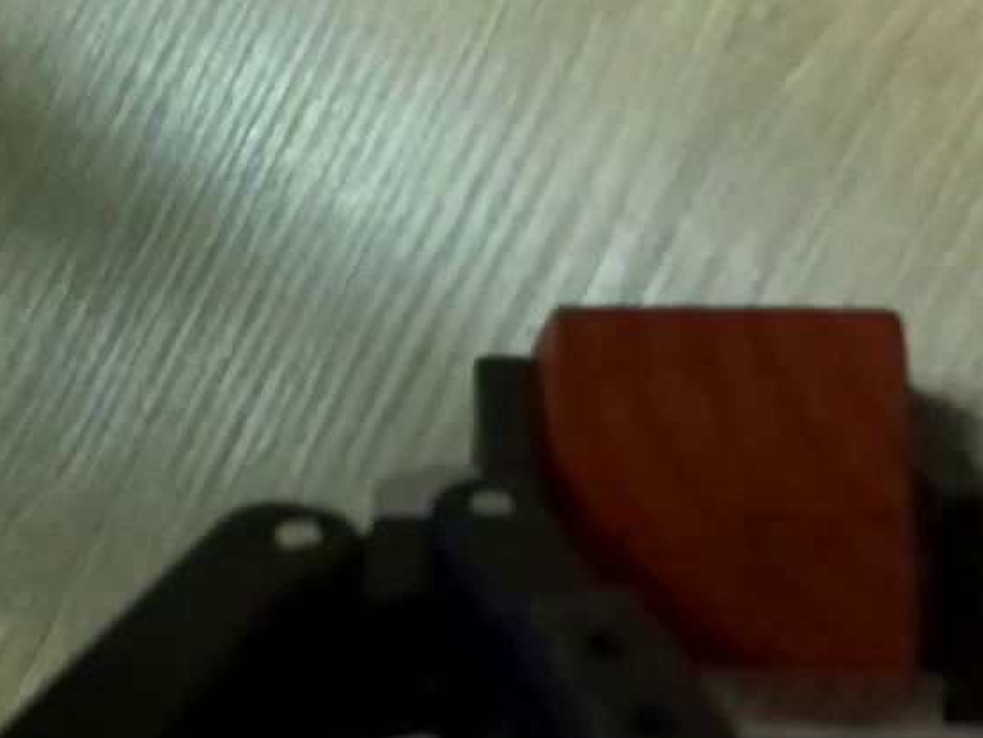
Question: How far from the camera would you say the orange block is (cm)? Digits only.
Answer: 14.2

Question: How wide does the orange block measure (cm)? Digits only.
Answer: 3.8

